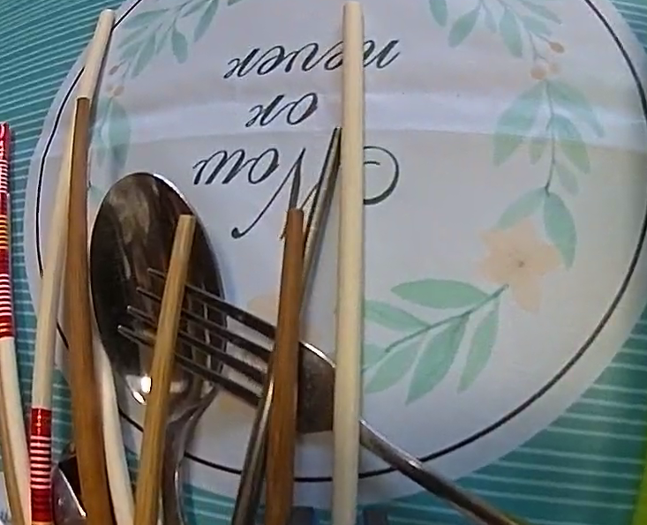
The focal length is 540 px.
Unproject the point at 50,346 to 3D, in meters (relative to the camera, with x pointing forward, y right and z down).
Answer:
(0.142, -0.080, 0.021)

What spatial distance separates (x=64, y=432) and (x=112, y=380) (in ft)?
0.114

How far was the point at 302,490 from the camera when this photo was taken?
0.124 m

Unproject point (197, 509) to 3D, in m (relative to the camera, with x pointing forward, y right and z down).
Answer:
(0.130, -0.034, 0.065)

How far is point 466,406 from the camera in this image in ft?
0.393

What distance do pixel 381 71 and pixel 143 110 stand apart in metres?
0.077

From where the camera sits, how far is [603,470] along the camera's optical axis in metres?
0.107

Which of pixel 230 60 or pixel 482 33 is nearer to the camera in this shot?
pixel 482 33

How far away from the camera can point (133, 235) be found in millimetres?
128

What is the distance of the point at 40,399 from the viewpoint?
0.443ft

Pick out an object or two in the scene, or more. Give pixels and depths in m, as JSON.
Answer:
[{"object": "large metal spoon", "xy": [146, 261], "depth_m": 0.127}, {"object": "fork", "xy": [228, 340], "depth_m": 0.130}, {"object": "cream chopstick", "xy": [352, 215], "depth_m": 0.136}]

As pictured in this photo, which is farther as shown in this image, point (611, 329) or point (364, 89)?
point (364, 89)

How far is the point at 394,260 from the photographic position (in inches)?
5.25

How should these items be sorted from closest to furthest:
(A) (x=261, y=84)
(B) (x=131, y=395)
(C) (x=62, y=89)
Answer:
(B) (x=131, y=395)
(A) (x=261, y=84)
(C) (x=62, y=89)

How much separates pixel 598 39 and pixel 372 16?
0.219ft

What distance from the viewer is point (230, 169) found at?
0.152m

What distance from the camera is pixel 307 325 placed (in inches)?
5.30

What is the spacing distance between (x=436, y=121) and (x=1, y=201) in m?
0.147
